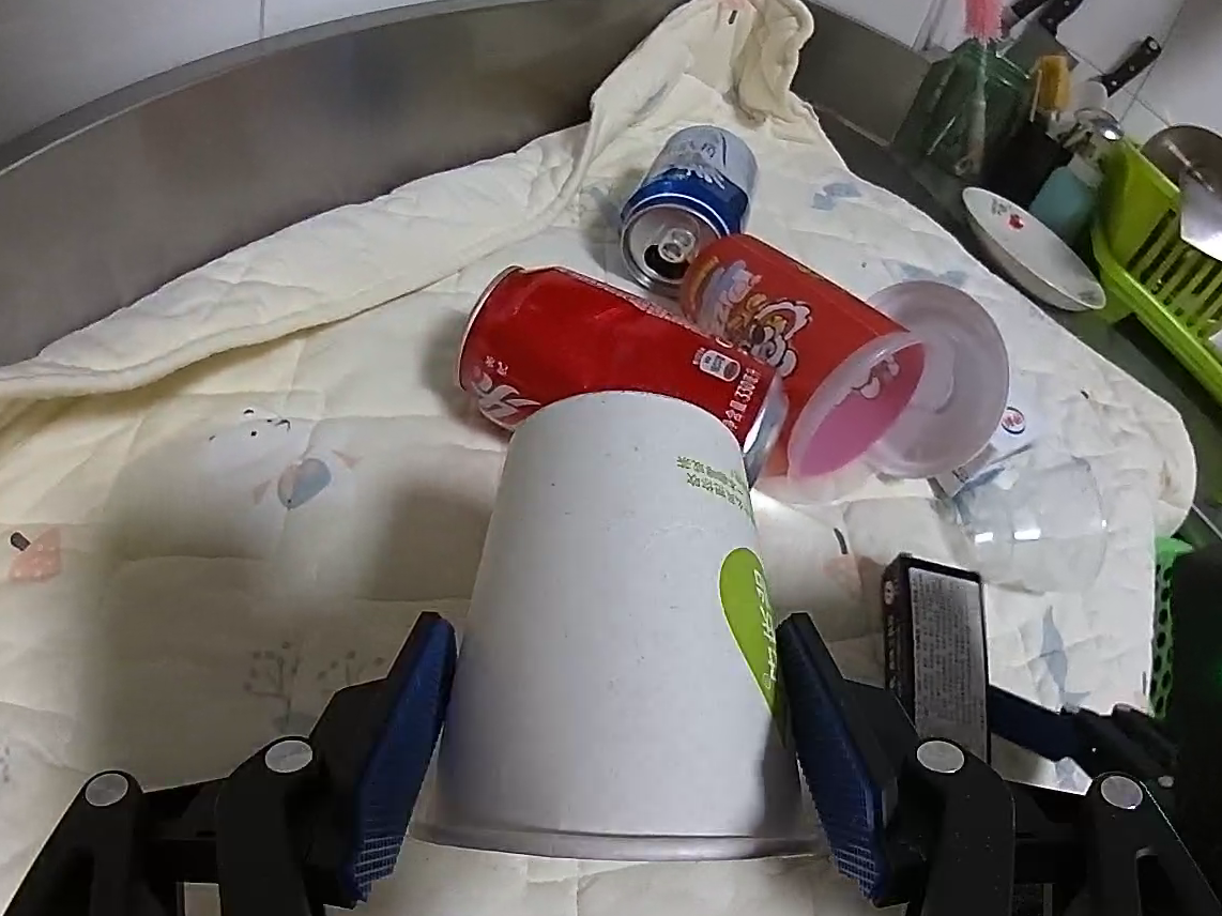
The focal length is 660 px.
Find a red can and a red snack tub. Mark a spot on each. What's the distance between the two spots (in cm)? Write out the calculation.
Red can: at (611, 367), depth ≈ 21.8 cm
Red snack tub: at (782, 324), depth ≈ 25.7 cm
Offset across the image ≈ 7.3 cm
Depth offset = 25.7 − 21.8 = 3.9 cm
Total distance = √(offset across the image² + depth offset²) = √(7.3² + 3.9²) = 8.3 cm
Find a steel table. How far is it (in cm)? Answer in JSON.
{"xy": [76, 196], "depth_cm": 17.0}
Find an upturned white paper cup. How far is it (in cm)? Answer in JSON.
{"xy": [622, 624], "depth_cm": 9.9}
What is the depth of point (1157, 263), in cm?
48.7
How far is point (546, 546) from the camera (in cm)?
11.2
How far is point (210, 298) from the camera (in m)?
0.225
